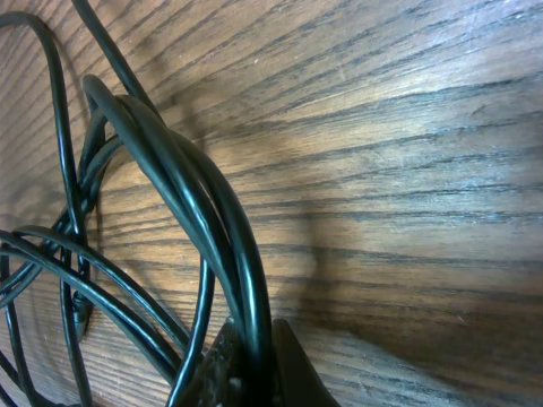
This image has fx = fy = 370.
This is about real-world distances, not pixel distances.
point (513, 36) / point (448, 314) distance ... 5.8 cm
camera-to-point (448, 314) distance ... 8.3 cm
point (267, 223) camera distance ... 10.8 cm
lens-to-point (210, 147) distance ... 11.6 cm
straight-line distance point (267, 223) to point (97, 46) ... 10.0 cm
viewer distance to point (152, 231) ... 14.1 cm
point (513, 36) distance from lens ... 6.8 cm
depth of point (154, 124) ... 8.5 cm
